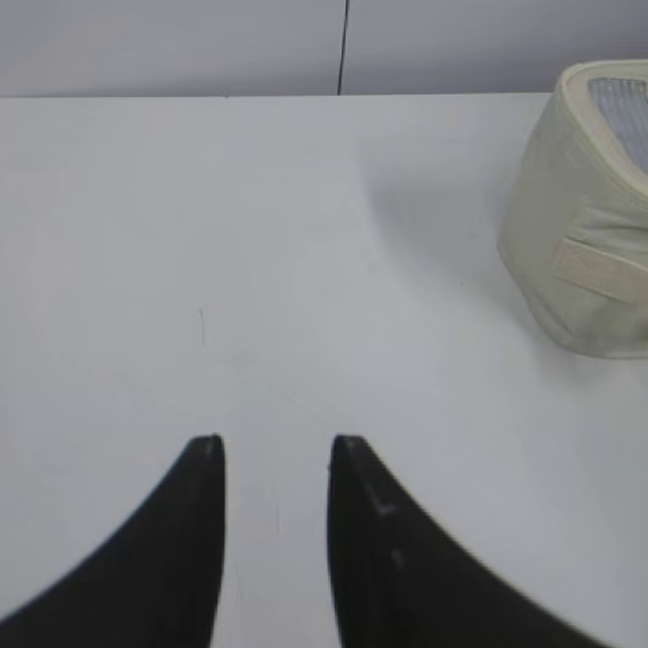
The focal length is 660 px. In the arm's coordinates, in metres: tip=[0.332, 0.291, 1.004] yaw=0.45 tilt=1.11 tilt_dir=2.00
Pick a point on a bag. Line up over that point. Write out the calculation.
Bag: at (586, 236)
Going straight down, the gripper lands: below the image
Gap right in the image ≈ 0.209 m
Gap up in the image ≈ 0.262 m
Image right, in the arm's axes = (cos(yaw), sin(yaw)) = (cos(0.45), sin(0.45)) = (0.900, 0.435)
Image up, in the arm's axes = (-sin(yaw), cos(yaw)) = (-0.435, 0.900)
Move = gap right * image right + gap up * image up = 0.209 * (0.900, 0.435) + 0.262 * (-0.435, 0.900) = (0.074, 0.327) m
Goal = tip + move = (0.332, 0.291) + (0.074, 0.327) = (0.406, 0.618) m
Distance to move = sqrt(0.074^2 + 0.327^2) = 0.335 m
Lined up already (within 0.02 m)? 0.335 >= 0.02, so no
